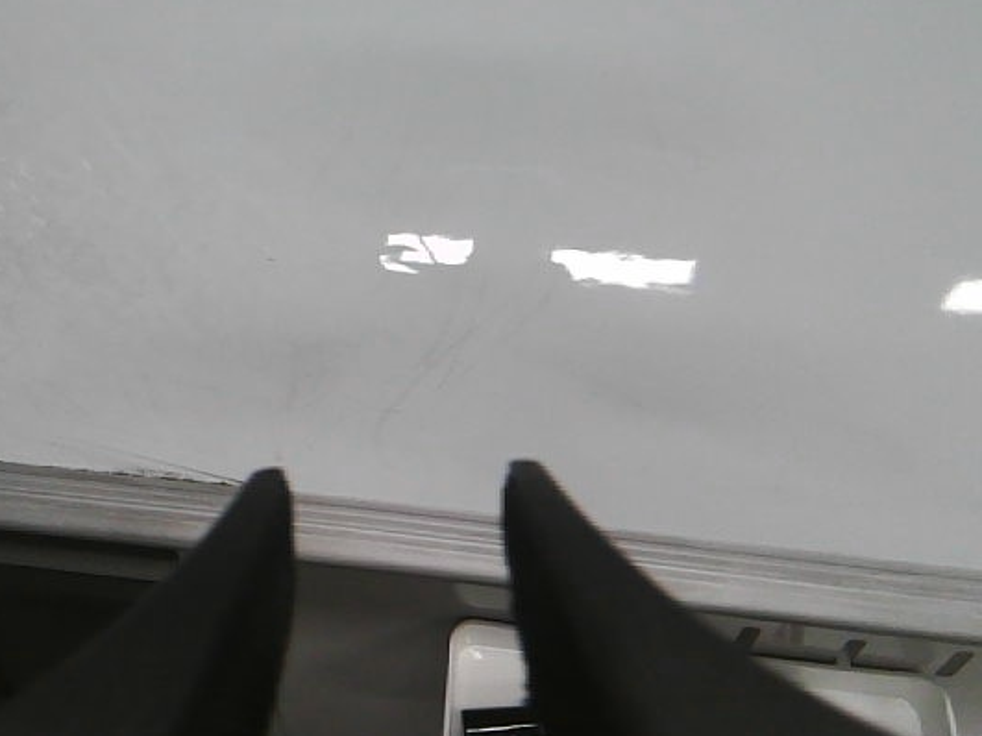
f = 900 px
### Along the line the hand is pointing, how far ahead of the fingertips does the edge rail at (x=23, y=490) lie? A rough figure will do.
14cm.

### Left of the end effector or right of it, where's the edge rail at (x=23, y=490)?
Left.

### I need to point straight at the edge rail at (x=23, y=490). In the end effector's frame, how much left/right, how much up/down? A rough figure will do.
Left 11cm; down 8cm.

